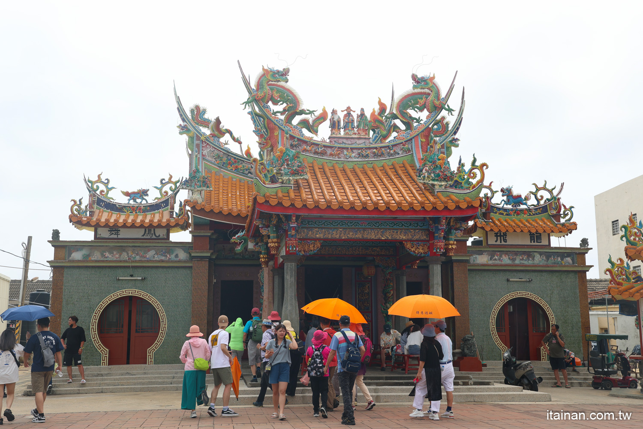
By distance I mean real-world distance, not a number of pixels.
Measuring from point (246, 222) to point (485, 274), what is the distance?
7.53 metres

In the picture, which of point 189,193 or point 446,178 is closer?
point 446,178

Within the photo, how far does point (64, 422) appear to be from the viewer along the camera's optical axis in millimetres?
8539

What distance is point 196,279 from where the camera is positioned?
1586cm

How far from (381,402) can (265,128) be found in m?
6.63

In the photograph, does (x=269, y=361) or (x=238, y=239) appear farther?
(x=238, y=239)

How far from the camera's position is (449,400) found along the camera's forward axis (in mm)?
8797

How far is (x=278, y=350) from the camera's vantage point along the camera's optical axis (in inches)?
338

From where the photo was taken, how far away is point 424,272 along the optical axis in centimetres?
1784

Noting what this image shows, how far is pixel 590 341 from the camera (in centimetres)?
1892

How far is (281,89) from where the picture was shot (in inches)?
510

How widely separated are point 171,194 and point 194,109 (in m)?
2.67

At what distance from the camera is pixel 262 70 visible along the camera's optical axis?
13.0 m

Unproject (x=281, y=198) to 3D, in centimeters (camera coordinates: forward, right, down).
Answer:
(1089, -78, -30)

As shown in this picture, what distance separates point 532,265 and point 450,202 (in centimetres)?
722

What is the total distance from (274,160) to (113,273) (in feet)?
23.4

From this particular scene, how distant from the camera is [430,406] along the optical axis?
862 cm

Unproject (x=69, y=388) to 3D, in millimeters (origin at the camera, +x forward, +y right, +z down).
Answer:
(12945, -5829, 4023)

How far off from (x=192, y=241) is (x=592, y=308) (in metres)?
22.1

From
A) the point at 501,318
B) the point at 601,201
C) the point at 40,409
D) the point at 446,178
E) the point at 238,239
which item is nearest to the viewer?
the point at 40,409

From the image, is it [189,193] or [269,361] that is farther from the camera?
[189,193]

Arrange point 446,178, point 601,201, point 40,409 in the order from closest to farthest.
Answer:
point 40,409 < point 446,178 < point 601,201

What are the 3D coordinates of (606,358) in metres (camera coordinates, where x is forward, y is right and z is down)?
(14.46, 7.36, 3.73)
